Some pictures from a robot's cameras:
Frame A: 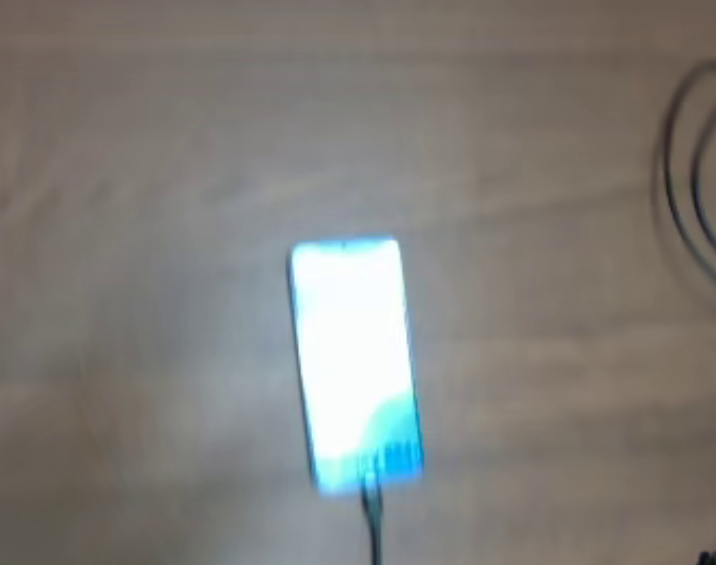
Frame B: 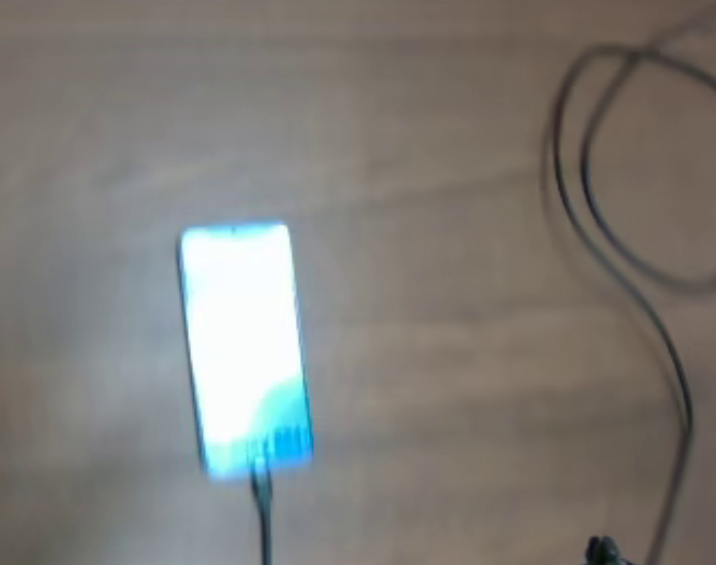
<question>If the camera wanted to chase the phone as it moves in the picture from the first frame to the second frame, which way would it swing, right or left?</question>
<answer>left</answer>
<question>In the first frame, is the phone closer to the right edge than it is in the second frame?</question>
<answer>yes</answer>
